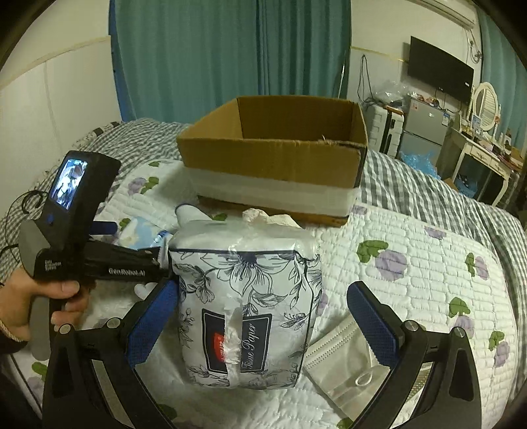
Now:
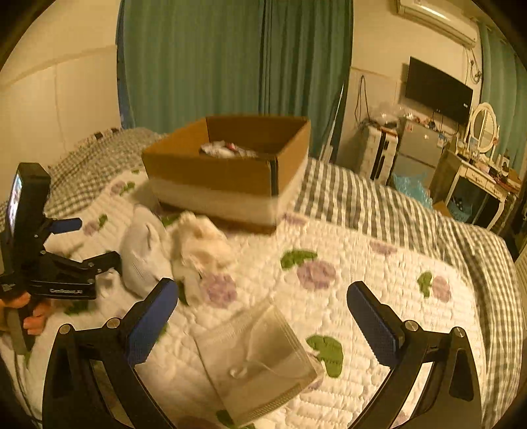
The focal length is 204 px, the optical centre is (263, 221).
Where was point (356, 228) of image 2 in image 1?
[409, 214]
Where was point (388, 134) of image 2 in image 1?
[394, 112]
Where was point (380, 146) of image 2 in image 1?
[386, 124]
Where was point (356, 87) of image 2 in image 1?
[357, 67]
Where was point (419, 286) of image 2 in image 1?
[467, 266]
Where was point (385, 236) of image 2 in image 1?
[432, 220]
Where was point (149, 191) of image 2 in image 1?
[180, 185]
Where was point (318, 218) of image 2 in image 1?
[375, 205]
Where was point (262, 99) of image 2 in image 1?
[261, 82]
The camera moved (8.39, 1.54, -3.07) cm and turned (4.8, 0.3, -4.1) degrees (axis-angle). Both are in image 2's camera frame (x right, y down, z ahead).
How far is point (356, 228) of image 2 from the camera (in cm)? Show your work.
Match in image 1: (409, 214)
Lens distortion: too large to triangulate
Depth ≈ 28.9 cm
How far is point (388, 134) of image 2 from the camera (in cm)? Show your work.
Match in image 1: (394, 112)
Lens distortion: too large to triangulate
Depth ≈ 123.6 cm
